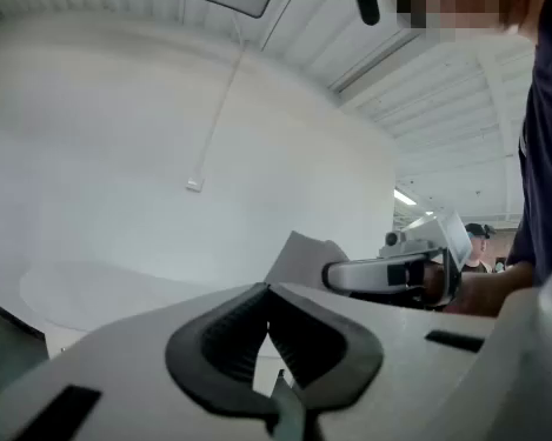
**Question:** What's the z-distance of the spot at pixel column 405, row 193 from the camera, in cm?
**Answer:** Looks like 293.3cm.

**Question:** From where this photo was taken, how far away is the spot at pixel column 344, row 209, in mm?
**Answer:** 1435mm from the camera.

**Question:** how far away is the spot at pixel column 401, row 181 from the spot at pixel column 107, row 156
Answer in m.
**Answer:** Around 3.928m, point to point.

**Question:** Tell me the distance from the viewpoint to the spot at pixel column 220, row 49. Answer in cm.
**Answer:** The depth is 90.7cm.

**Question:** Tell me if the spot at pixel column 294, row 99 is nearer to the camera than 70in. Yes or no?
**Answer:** yes

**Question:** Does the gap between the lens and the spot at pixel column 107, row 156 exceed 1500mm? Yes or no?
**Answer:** no

